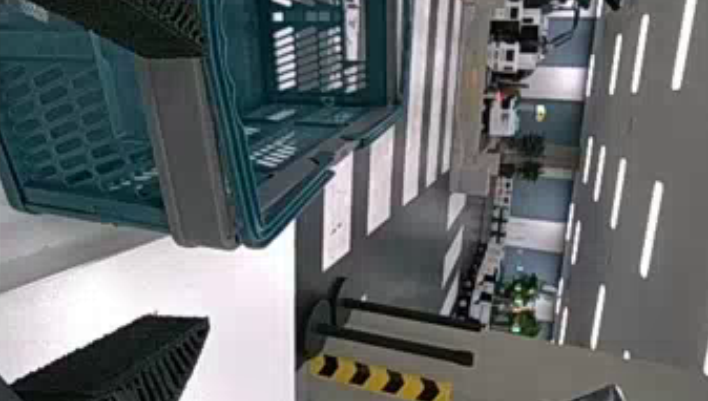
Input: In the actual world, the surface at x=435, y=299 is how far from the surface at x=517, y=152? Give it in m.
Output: Approximately 8.133 metres.
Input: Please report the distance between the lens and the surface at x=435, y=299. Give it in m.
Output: 6.589 metres or so.
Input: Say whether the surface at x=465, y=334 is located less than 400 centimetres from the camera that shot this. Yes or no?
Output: Yes.
